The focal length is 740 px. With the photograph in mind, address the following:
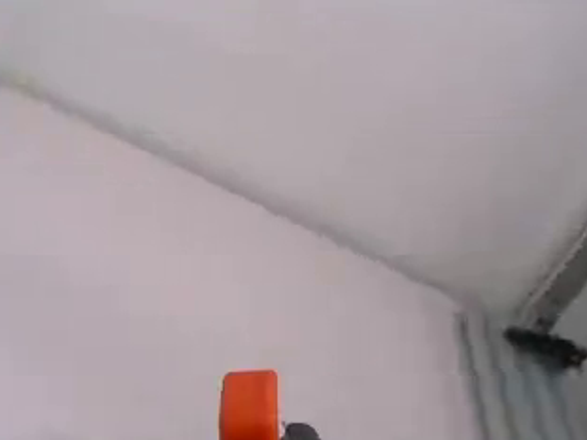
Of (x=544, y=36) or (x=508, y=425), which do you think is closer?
(x=508, y=425)

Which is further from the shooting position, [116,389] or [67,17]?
[67,17]

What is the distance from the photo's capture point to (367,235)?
3.324 feet

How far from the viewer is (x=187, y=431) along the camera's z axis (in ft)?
2.015

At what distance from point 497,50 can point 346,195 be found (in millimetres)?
266

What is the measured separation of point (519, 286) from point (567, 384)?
0.512ft

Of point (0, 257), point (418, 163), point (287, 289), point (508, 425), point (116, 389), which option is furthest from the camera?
point (418, 163)

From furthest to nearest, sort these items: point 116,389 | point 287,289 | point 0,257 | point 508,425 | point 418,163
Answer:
1. point 418,163
2. point 287,289
3. point 508,425
4. point 0,257
5. point 116,389

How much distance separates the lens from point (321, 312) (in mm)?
859

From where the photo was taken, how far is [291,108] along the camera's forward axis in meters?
0.945

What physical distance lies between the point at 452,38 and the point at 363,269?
318mm

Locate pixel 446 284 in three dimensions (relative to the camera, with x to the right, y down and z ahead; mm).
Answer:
(212, 89, 1035)

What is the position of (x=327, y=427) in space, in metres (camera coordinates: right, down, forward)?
(0.032, 0.195, 0.699)

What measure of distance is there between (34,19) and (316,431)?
24.40 inches

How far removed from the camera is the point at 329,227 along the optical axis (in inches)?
39.96

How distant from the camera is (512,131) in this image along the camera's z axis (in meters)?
0.929

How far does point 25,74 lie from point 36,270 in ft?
1.246

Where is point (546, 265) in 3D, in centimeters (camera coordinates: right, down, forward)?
(34.0, 6.1, 100.3)

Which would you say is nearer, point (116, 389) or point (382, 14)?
point (116, 389)

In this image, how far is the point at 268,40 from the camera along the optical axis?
0.910m

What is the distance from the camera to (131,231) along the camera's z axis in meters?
0.814

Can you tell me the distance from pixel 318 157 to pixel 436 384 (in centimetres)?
32.4

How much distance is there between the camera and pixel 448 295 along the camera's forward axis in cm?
104.1
